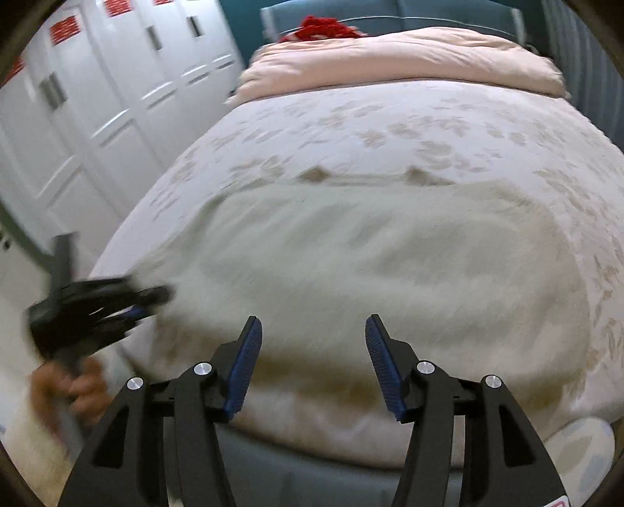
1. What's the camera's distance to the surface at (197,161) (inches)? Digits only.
22.2
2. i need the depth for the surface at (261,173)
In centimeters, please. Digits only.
41.2
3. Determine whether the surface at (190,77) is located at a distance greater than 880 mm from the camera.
yep
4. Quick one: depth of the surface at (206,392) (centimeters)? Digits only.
6.8
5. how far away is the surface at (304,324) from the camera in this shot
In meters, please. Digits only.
0.221
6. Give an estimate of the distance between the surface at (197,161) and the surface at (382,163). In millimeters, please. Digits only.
494
